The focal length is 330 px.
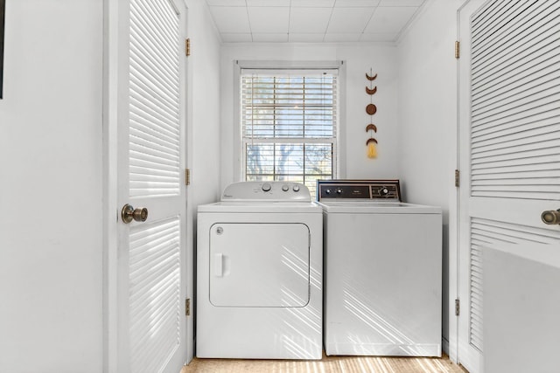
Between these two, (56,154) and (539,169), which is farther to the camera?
(539,169)

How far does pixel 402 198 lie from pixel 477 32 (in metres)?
1.39

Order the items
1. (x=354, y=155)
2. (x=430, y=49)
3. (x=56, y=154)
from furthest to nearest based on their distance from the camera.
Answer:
(x=354, y=155) > (x=430, y=49) > (x=56, y=154)

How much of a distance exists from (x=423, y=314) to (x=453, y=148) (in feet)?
3.30

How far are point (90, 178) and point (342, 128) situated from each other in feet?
7.55

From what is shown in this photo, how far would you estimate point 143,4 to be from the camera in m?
1.24

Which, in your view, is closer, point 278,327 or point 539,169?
point 539,169

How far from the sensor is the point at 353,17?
2430mm

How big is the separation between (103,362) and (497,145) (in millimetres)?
1822

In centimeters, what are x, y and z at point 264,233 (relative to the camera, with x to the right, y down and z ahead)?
(-9, 28, 191)

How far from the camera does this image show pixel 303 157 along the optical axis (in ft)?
9.75

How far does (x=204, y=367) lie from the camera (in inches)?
73.2

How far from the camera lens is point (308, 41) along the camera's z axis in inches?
111

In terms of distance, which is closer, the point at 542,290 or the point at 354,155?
the point at 542,290

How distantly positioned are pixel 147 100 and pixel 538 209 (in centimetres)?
161

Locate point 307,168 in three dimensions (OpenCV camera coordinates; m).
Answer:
(0.25, -0.17, 2.97)

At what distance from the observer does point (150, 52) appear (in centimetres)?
132

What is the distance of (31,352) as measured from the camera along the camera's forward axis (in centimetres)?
68

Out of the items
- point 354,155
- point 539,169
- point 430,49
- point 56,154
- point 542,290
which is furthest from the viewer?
point 354,155

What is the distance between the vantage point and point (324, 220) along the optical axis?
209 cm

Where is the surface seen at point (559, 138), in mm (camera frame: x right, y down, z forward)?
(1037, -179, 1216)

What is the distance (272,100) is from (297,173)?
69 centimetres

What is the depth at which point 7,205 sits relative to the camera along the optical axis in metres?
0.62
